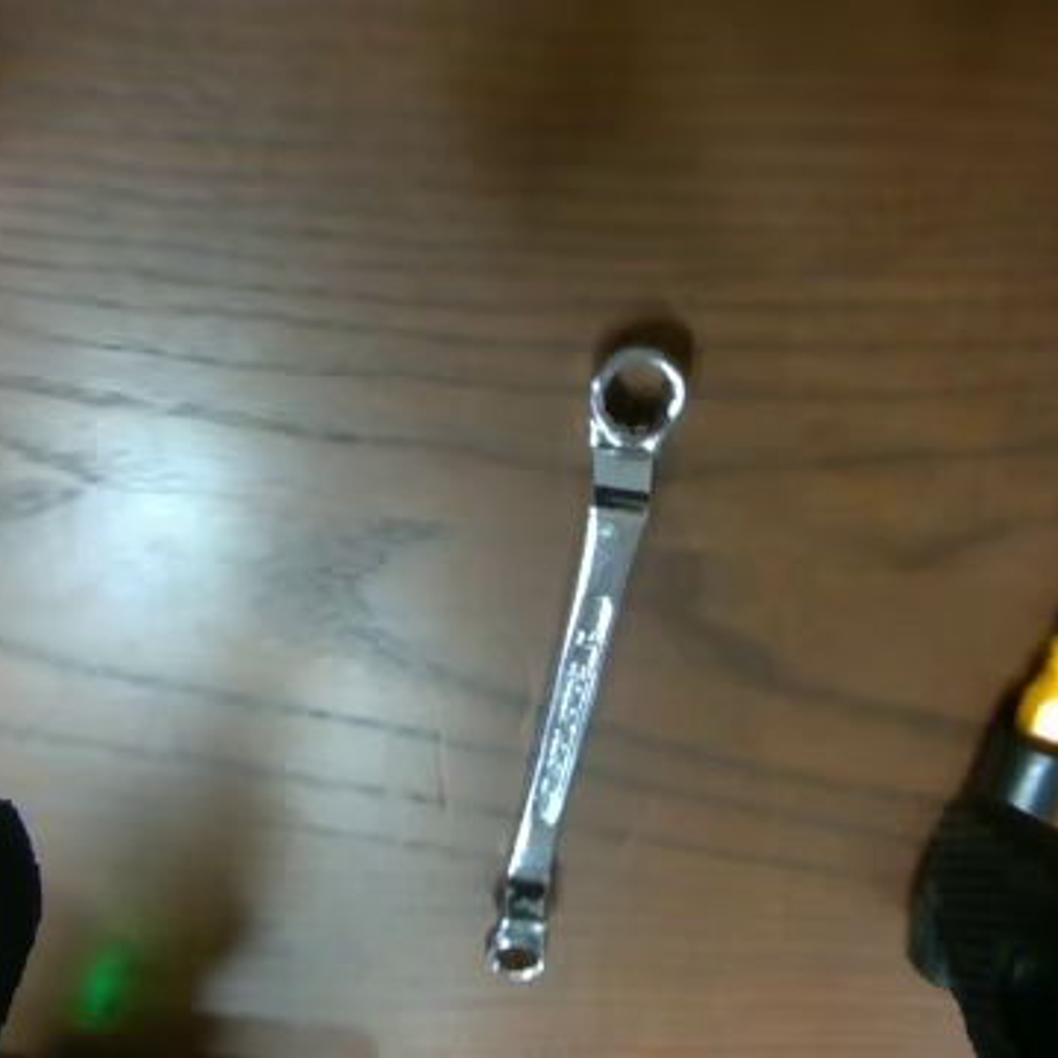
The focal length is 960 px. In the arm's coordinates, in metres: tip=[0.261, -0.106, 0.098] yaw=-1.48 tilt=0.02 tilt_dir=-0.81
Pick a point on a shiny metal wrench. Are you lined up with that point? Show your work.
Shiny metal wrench: at (639, 392)
Going straight down, the gripper lands at: (460, 471)
Offset right in the picture ≈ 0.035 m
Offset up in the picture ≈ 0.018 m
Picture right, in the arm's axes = (cos(yaw), sin(yaw)) = (cos(-1.48), sin(-1.48)) = (0.091, -0.996)
Picture up, in the arm's axes = (-sin(yaw), cos(yaw)) = (0.996, 0.091)
Move = offset right · picture right + offset up · picture up = 0.035 · (0.091, -0.996) + 0.018 · (0.996, 0.091) = (0.021, -0.033) m
New position = tip + move = (0.261, -0.106) + (0.021, -0.033) = (0.282, -0.139) m
Distance to move = √(0.021² + (-0.033)²) = 0.039 m
Lined up (within 0.02 m)? 0.039 ≥ 0.02, so no
